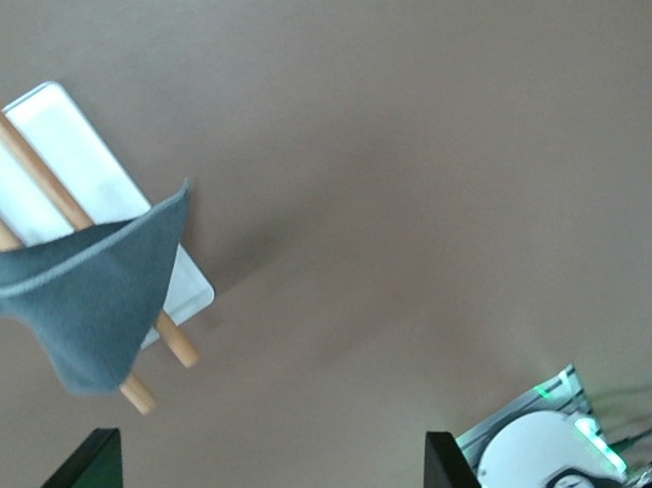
the cloth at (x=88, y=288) forward offset from the jaw tips along the approach axis ... 19 cm.
the cloth side relative to gripper (left/right) ... Left.
